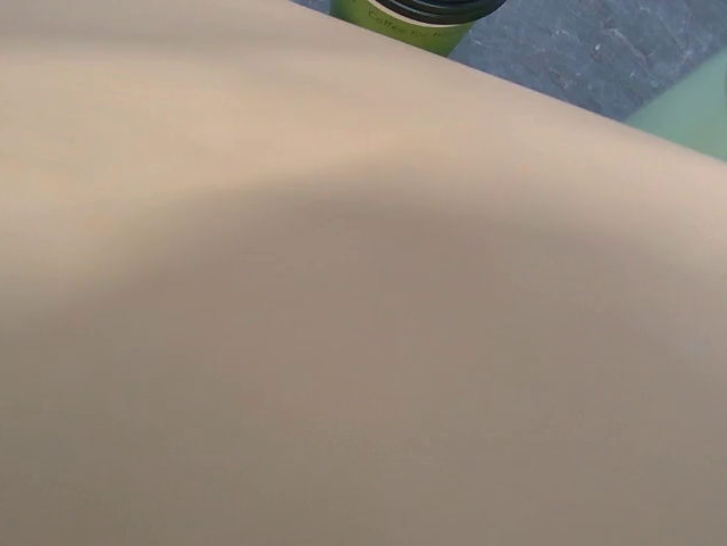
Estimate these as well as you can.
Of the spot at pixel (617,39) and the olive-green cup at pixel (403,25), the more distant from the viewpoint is the spot at pixel (617,39).
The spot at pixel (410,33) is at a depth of 9 inches.
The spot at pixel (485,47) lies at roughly 14 inches from the camera.
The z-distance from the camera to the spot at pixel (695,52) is 15 inches.
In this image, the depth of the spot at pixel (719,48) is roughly 16 inches.
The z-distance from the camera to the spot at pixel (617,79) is 14 inches.
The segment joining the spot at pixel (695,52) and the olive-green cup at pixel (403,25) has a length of 12 inches.
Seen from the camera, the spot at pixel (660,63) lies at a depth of 15 inches.
